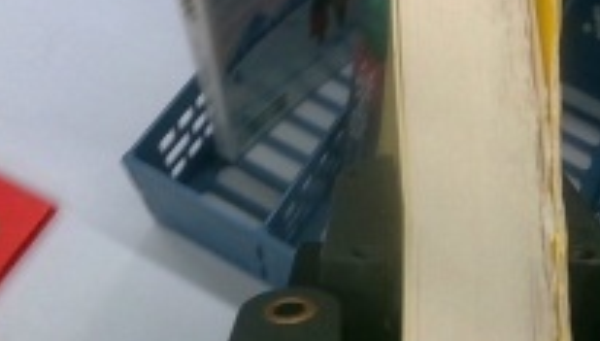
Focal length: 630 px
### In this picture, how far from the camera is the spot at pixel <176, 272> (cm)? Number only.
40.9

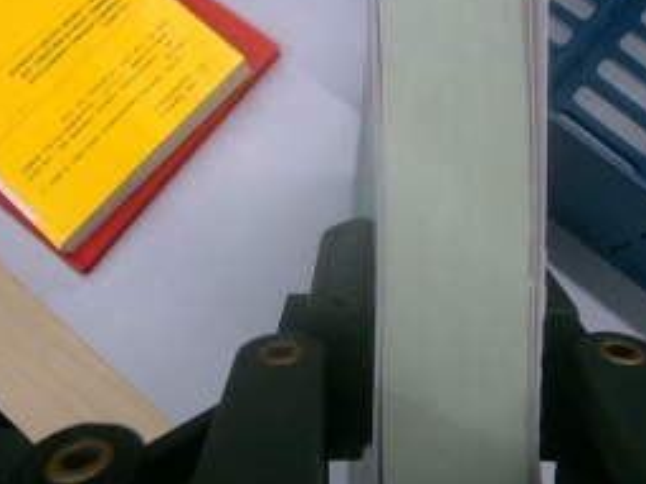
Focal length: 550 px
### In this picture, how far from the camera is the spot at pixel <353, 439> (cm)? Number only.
8.1

